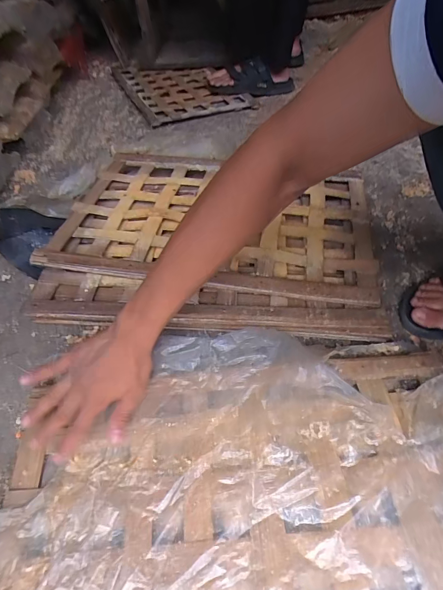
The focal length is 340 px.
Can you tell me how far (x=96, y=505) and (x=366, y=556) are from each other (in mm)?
276

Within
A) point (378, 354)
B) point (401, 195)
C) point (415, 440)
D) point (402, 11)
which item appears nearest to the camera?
point (402, 11)

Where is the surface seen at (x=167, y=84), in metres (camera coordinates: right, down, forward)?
(-0.174, -0.674, 1.099)

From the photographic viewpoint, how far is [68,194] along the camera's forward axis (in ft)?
2.316

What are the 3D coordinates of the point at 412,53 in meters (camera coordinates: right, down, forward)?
(0.114, -0.143, 0.204)

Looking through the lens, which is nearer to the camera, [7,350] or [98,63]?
[7,350]

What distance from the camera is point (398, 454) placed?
0.383 m

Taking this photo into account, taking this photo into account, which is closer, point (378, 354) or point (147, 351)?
point (147, 351)

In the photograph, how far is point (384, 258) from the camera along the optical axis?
0.623 m

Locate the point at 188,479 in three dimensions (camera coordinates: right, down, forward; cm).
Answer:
(-3.7, 20.4, 38.0)

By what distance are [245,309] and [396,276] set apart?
28.9cm

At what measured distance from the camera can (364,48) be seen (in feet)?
0.761

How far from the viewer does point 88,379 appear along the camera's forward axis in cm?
39.0

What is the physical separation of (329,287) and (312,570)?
1.102 feet

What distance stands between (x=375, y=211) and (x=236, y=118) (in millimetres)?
536

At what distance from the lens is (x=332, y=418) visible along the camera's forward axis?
16.24 inches

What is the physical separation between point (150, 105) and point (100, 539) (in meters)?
1.014

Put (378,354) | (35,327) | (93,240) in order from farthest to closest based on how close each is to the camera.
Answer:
(93,240), (35,327), (378,354)

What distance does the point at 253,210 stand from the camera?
1.016ft

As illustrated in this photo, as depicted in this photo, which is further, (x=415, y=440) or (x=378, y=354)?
(x=378, y=354)

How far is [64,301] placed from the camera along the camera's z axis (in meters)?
0.518

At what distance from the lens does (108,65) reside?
3.770 ft

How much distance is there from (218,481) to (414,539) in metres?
0.202
